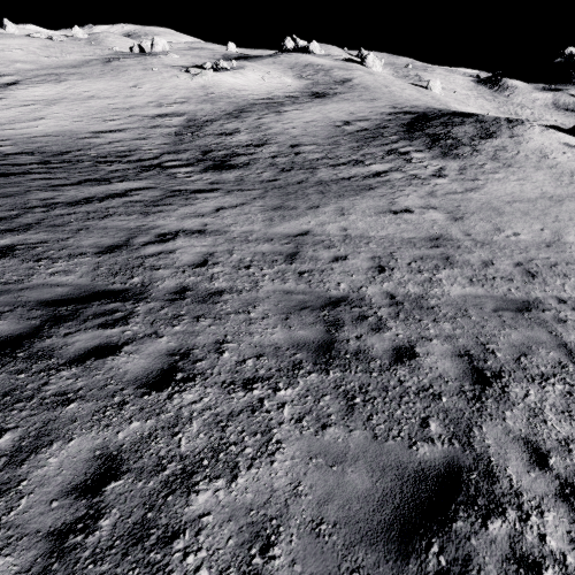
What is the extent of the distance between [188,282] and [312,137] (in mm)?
19927

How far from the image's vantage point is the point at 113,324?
5520 mm

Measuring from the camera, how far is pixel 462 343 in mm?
5788

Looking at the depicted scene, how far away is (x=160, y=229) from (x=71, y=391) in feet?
21.9

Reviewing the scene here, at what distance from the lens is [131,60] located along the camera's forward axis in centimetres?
4179

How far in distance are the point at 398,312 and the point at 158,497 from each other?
5060 mm

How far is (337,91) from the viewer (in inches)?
1722

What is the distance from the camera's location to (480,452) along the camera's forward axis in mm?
3618

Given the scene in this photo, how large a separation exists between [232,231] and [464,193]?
34.3ft

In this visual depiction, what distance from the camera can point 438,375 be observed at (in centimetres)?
488

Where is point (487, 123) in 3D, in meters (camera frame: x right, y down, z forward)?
(14.85, -12.17, 26.59)

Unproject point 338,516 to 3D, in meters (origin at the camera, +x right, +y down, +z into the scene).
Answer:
(0.41, 1.83, 2.91)

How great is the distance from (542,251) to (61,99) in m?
34.9

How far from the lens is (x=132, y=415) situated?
3.76m

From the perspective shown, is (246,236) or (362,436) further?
(246,236)

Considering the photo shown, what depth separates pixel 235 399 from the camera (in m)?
4.14

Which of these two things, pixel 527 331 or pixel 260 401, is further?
pixel 527 331

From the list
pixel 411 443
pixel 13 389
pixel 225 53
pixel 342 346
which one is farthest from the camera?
pixel 225 53

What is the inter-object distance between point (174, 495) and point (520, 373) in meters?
4.72

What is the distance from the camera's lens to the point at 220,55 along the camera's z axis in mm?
74185

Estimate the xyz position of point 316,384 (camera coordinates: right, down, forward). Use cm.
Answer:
(37, 120, 453)

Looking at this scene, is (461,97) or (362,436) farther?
(461,97)

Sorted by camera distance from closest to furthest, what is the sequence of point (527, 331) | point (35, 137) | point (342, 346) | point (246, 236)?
point (342, 346), point (527, 331), point (246, 236), point (35, 137)
